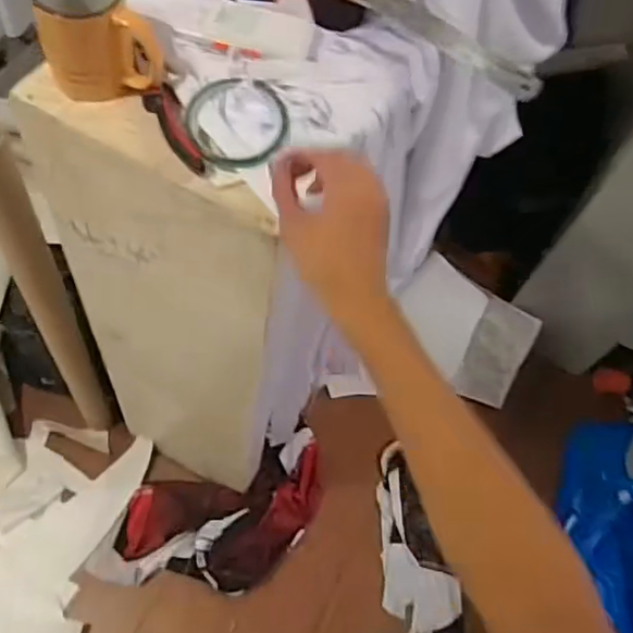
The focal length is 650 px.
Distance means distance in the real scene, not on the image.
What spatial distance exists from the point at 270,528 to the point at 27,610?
498 mm

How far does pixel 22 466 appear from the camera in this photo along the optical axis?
1398 millimetres

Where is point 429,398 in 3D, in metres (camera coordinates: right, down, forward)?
(0.077, 0.056, 0.451)

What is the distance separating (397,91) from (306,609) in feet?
3.66

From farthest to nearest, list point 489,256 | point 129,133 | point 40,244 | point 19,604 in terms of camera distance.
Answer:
point 489,256 → point 19,604 → point 40,244 → point 129,133

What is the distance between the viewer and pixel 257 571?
137.4 centimetres

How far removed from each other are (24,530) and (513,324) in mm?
1191

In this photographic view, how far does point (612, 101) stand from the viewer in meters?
1.51

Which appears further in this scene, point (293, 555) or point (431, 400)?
point (293, 555)

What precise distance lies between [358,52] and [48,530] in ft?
3.85

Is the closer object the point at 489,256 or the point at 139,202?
the point at 139,202

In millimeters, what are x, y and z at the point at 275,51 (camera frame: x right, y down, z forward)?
(-41, -266, 631)

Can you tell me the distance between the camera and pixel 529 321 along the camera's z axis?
158.4cm

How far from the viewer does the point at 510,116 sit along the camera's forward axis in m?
1.04

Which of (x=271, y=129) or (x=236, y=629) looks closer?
(x=271, y=129)

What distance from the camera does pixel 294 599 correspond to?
1.38 metres

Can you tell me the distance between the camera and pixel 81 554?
1.35 m

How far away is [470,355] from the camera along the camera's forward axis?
1.61 metres

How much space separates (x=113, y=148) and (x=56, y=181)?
5.27 inches

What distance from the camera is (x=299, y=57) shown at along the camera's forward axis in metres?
0.63

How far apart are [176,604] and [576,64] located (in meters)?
1.53

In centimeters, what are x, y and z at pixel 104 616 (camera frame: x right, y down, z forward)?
(-42.1, 59.3, 131.6)

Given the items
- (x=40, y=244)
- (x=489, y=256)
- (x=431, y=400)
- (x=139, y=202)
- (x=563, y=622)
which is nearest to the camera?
(x=563, y=622)
